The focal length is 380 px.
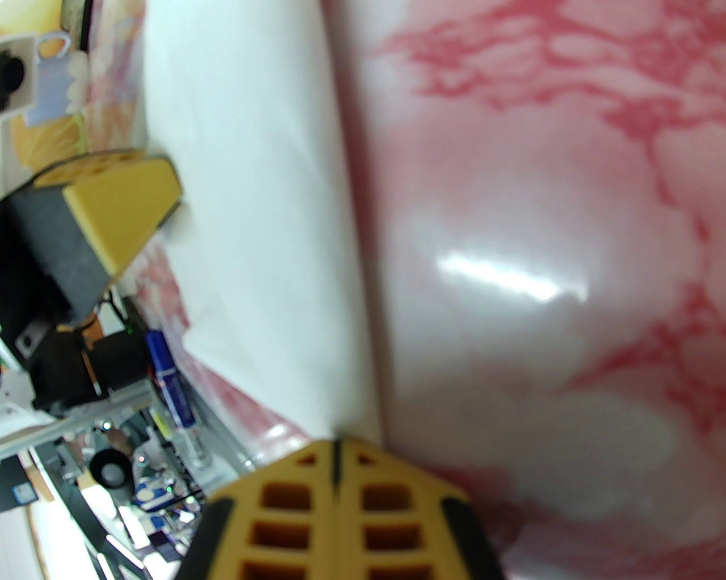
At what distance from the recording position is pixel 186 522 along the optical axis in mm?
2900

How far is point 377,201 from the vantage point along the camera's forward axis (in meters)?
0.064

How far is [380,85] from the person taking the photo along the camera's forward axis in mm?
54

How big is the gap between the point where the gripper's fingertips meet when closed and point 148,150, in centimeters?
13.2

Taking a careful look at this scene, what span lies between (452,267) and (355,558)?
48mm

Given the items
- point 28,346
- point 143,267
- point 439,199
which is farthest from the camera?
point 143,267

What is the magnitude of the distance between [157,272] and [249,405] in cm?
11.2

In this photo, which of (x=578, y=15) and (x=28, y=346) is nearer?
(x=578, y=15)

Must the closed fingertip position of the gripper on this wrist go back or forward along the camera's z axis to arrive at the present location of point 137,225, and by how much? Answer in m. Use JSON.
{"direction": "forward", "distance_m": 0.022}

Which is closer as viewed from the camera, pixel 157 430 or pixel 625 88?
pixel 625 88

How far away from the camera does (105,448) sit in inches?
30.46

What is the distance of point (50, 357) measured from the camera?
0.911 ft

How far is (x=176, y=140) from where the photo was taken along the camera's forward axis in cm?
10.6

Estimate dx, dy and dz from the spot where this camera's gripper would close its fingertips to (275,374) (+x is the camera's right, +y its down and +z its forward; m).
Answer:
(-0.020, -0.021, 0.010)

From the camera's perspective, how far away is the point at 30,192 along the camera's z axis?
0.094 meters

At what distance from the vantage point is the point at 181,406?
0.898ft

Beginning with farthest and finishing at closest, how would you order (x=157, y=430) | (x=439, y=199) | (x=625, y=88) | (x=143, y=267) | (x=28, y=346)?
(x=157, y=430) > (x=143, y=267) > (x=28, y=346) > (x=439, y=199) > (x=625, y=88)

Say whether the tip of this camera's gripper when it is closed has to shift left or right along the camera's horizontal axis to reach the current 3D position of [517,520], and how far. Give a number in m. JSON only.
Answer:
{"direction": "right", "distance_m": 0.035}

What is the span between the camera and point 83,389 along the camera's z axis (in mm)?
286

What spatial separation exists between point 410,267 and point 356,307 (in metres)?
0.014

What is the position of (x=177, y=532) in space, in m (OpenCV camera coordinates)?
(-1.639, 2.611, 2.786)

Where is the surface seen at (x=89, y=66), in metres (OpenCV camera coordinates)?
(-0.301, -0.248, 0.316)

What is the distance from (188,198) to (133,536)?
4569 mm

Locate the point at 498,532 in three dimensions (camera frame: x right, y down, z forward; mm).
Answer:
(36, 60, 64)

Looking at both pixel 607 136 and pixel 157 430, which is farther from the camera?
pixel 157 430

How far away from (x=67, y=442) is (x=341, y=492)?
39.30 inches
